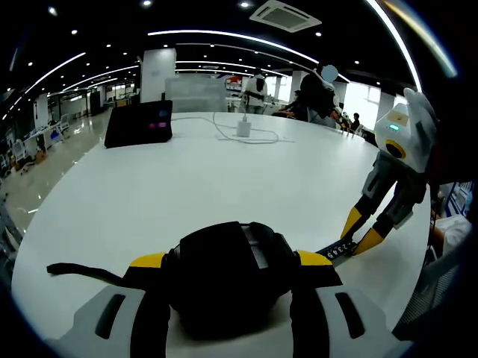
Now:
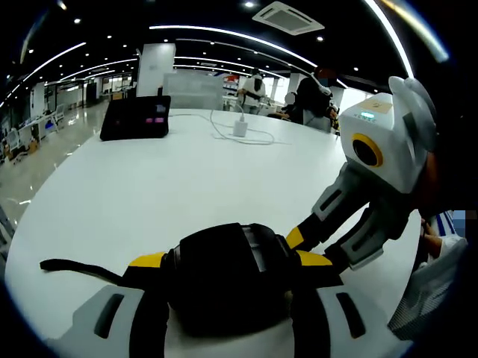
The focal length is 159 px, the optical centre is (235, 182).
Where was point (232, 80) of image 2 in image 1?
[235, 81]
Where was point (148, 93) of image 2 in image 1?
[151, 99]
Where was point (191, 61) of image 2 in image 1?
[193, 65]
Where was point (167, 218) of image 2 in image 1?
[170, 219]
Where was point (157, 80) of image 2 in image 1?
[160, 86]
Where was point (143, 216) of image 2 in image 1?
[147, 219]
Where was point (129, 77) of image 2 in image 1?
[132, 84]
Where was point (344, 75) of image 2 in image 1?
[346, 70]
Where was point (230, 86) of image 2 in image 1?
[233, 87]
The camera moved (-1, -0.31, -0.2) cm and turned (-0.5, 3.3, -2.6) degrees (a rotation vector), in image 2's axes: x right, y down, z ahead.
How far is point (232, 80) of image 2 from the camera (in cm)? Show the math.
In image 1: (235, 81)
Lens distortion: too large to triangulate
Estimated depth ≈ 506.6 cm
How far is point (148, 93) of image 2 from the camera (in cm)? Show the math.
In image 1: (151, 99)
Lens distortion: too large to triangulate
Estimated depth ≈ 348.0 cm
